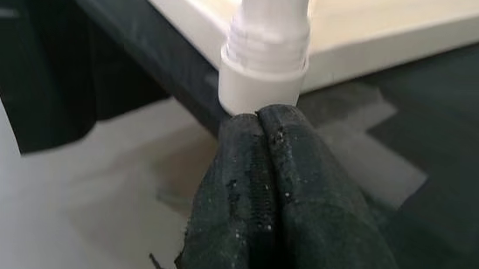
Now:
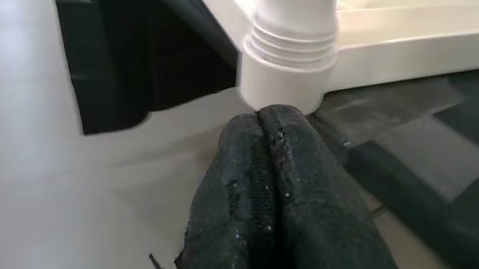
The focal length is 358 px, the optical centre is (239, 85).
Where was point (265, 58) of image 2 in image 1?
moved
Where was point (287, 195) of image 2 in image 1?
on the gripper
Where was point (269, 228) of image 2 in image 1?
on the gripper
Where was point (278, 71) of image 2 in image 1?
moved
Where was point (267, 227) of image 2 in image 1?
on the gripper
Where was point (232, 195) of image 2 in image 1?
on the gripper
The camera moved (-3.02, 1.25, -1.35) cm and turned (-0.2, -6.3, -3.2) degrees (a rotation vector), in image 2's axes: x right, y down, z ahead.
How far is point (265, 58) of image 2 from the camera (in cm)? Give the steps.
Match in image 1: it moved, so can't triangulate
Depth by eye ≈ 22.6 cm
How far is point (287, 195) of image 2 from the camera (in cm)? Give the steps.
Match in image 1: it moves with the camera, so can't triangulate
Depth by eye ≈ 6.3 cm
